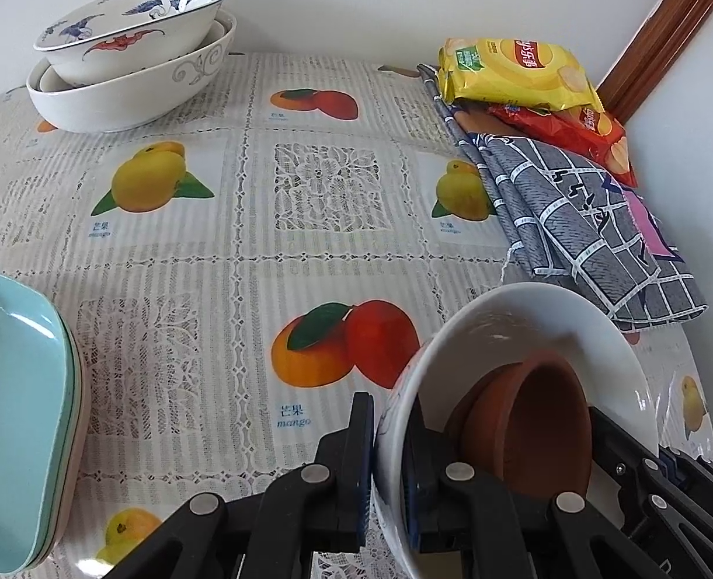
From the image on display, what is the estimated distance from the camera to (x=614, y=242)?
278 mm

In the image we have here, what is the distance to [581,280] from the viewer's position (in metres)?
0.214

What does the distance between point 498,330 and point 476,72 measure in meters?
0.310

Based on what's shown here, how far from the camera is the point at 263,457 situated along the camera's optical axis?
0.155 metres

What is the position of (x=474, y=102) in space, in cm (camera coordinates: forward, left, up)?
(36.9, -13.5, 22.5)

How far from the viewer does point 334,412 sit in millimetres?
174

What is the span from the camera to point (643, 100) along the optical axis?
398 millimetres

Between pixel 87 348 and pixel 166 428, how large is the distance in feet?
0.214

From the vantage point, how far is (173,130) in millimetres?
243

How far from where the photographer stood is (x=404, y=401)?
3.33 inches

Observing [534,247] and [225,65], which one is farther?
[225,65]

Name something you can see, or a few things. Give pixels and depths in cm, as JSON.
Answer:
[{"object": "desk", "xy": [332, 257], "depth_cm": 22.0}]

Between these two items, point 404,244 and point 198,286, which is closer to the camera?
point 198,286

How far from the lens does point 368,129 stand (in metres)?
0.298

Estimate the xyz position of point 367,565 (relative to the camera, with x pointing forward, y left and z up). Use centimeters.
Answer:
(13.7, -0.3, -13.3)

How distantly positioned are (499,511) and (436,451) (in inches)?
1.02

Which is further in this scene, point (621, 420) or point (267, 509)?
point (621, 420)

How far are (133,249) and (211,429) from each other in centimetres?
11.9
